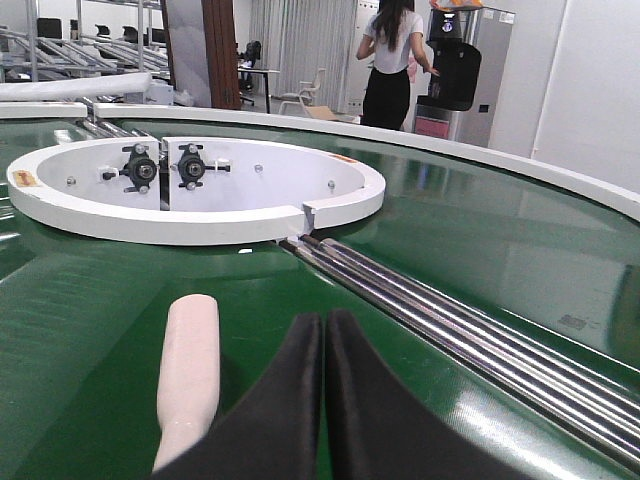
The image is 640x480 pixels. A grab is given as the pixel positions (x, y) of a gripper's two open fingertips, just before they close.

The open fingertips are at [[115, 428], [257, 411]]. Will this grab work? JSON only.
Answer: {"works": true}

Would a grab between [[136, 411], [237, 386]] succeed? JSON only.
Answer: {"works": true}

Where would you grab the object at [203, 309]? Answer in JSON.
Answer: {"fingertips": [[141, 400], [235, 394]]}

